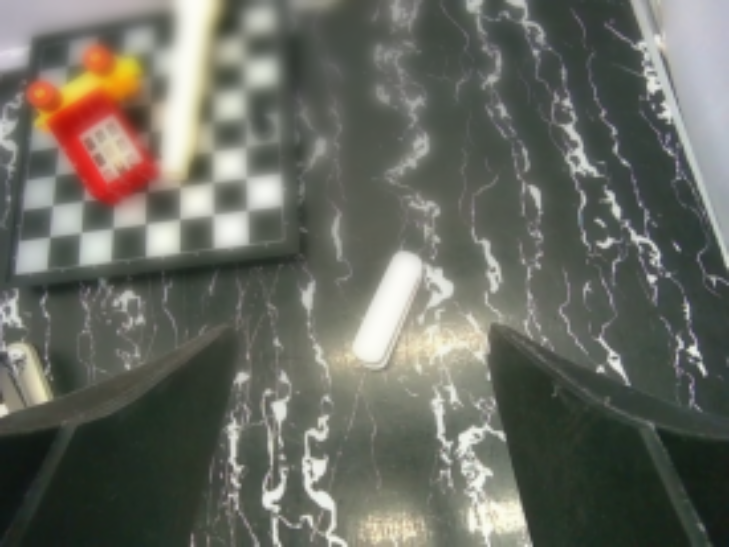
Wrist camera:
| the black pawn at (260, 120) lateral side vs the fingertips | left |
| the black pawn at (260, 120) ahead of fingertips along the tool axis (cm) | 32.8 |
